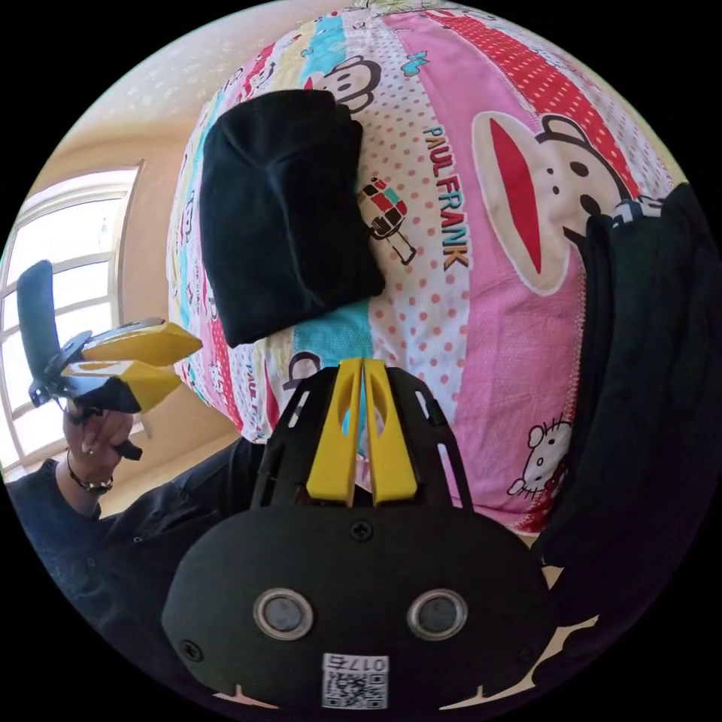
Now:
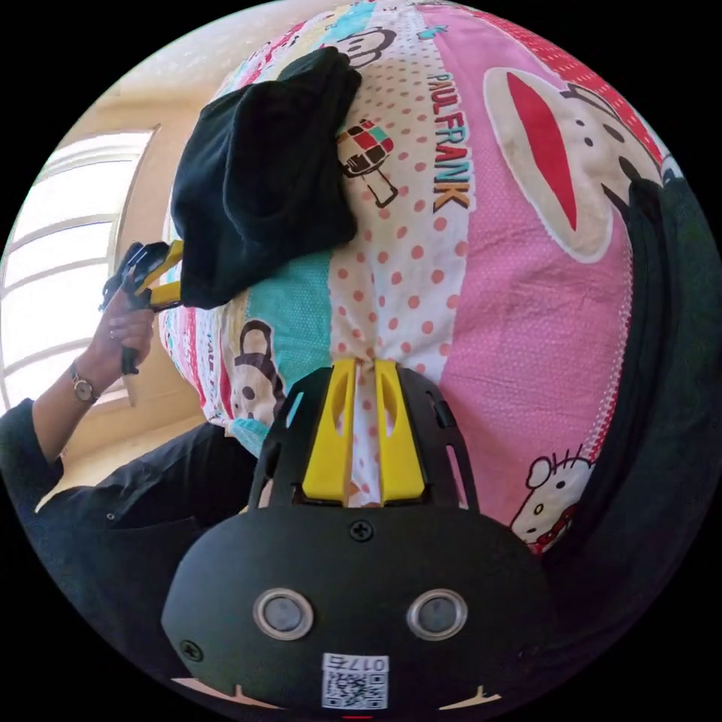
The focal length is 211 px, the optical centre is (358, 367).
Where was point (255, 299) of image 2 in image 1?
[302, 335]
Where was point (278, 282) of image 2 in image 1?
[324, 321]
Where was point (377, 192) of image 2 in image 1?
[401, 252]
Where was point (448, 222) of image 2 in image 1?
[455, 277]
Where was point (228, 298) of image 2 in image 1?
[273, 334]
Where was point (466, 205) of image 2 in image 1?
[467, 265]
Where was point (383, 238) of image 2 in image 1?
[410, 288]
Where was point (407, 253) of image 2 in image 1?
[428, 298]
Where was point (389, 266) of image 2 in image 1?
[417, 308]
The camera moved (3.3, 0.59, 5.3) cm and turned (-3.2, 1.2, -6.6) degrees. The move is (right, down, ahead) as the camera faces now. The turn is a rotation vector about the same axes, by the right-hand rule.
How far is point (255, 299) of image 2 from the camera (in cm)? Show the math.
Match in image 1: (302, 335)
Lens distortion: too large to triangulate
Depth ≈ 18.3 cm
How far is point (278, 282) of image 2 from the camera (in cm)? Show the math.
Match in image 1: (324, 321)
Lens distortion: too large to triangulate
Depth ≈ 16.5 cm
